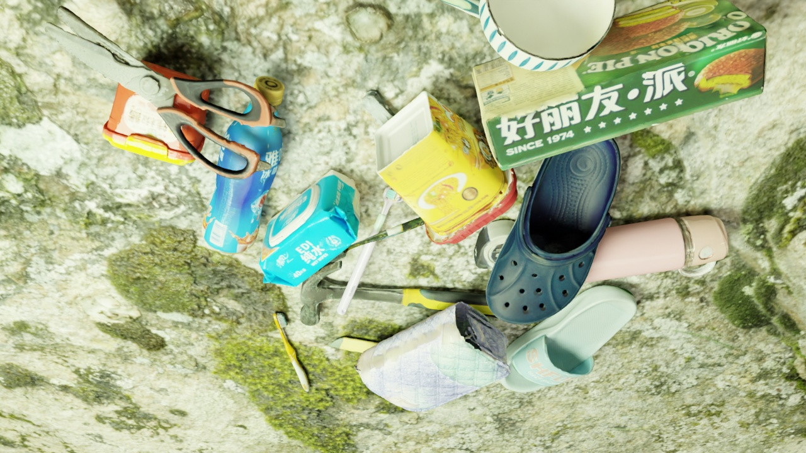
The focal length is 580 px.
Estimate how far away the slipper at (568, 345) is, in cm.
84.5
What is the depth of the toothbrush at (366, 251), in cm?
72.2
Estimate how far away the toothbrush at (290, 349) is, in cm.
89.2
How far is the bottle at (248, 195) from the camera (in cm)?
63.7
